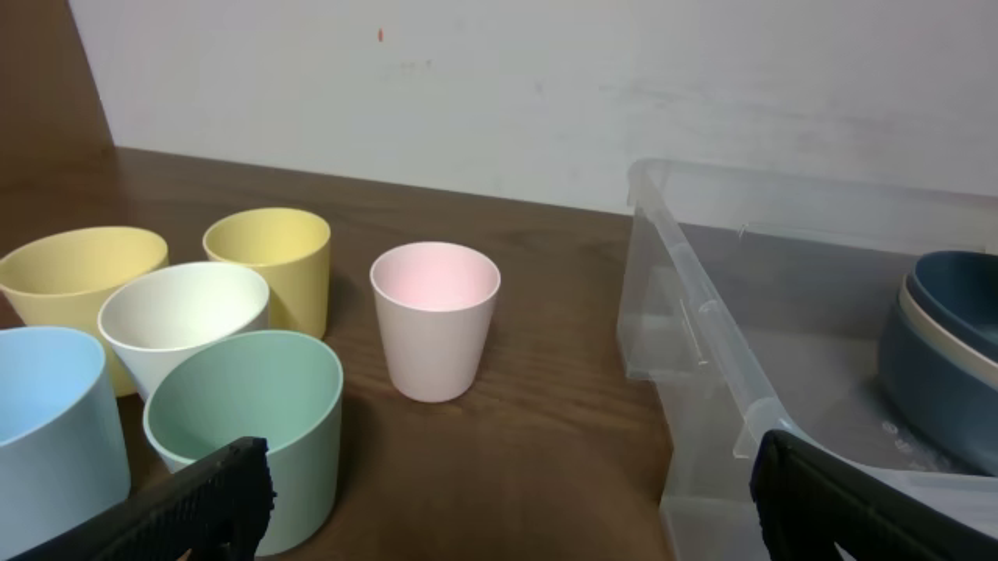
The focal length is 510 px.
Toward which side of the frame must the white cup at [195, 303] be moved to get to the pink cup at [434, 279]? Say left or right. right
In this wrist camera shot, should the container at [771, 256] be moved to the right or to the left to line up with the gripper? left
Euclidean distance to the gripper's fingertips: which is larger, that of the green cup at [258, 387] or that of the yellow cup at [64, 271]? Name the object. the yellow cup
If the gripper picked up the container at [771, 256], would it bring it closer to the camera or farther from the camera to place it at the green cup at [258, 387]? closer
